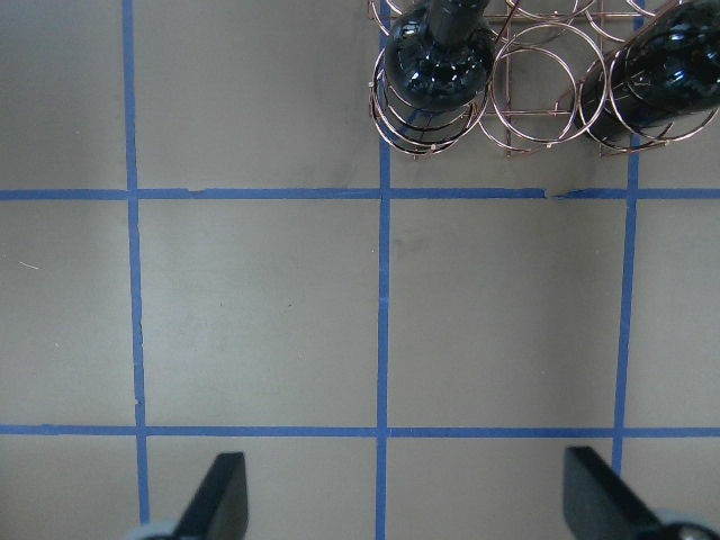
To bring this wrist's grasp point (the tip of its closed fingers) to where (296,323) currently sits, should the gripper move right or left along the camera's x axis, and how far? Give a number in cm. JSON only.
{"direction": "left", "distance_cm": 7.8}

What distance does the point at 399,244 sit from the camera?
0.513 meters

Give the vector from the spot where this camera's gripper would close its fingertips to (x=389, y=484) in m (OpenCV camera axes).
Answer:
(0.016, 0.163, 0.378)

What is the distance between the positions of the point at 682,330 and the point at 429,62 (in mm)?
389

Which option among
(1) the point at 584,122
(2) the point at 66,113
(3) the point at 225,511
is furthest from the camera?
(2) the point at 66,113

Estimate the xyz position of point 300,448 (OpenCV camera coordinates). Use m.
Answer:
(-0.063, 0.182, 0.536)

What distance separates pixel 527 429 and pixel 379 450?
151mm

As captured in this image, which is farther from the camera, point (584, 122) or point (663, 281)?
point (663, 281)

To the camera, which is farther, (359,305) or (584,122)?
(359,305)

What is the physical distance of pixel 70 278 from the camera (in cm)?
51.9

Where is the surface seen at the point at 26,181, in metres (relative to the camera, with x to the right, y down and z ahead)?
(-0.328, -0.087, 0.509)

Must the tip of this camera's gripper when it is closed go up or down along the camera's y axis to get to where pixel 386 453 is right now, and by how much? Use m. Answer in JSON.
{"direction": "down", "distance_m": 0.130}

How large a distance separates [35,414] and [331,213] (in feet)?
1.206

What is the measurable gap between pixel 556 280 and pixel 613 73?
0.656 feet

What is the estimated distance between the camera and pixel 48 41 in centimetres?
49.5

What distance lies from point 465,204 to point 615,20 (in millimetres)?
221

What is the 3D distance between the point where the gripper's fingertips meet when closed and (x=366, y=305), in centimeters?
36.0

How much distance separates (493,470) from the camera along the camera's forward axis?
535 mm

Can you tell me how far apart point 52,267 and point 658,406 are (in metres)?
0.623

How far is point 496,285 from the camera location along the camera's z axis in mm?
516

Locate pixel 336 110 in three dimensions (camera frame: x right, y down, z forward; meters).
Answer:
(-0.024, -0.152, 0.500)

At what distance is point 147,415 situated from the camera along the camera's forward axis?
533 mm

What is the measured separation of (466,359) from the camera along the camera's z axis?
52.4cm

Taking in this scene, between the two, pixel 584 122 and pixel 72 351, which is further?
pixel 72 351

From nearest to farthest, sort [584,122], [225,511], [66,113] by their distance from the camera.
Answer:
[225,511] → [584,122] → [66,113]

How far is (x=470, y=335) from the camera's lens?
0.522 metres

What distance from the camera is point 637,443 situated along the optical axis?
53.1cm
